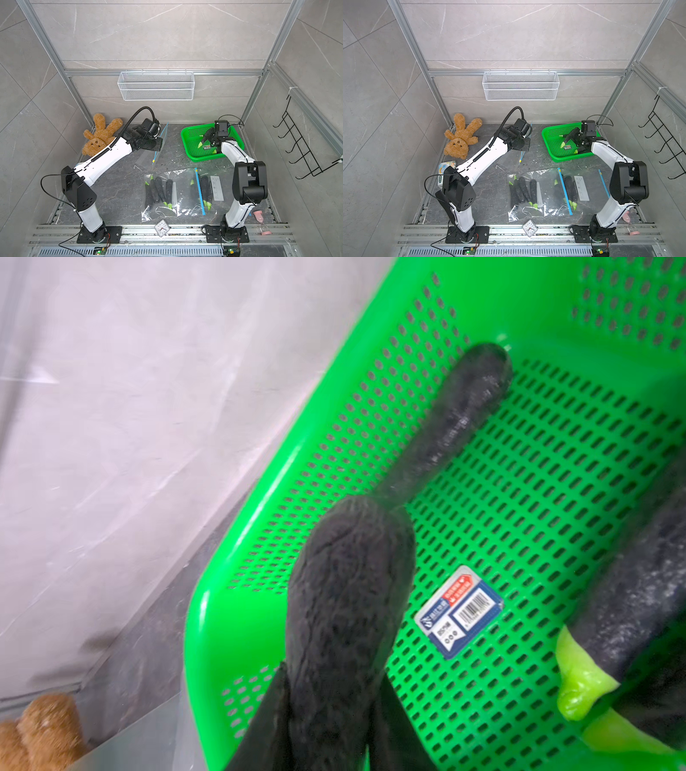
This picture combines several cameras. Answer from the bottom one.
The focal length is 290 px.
(1) As seen in the photo, which lies farther from the camera: point [262, 288] or point [657, 602]?
Solution: Point [262, 288] is the farther one.
(2) how far is point [521, 691] from point [113, 400] in real life
Round it.
Solution: That's roughly 0.37 m.
(3) Estimate how far from the lens point [113, 400] is. Round it.
Solution: 0.25 m.
